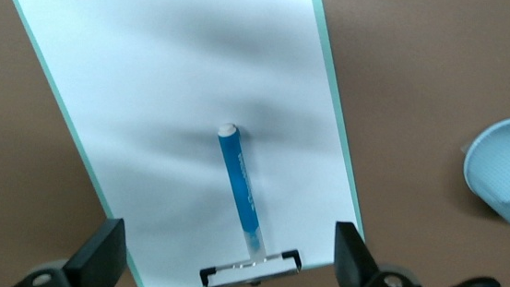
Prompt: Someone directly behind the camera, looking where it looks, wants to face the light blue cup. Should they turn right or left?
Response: right

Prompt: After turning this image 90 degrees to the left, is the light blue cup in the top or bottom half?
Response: top

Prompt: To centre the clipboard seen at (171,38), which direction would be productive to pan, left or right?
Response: left

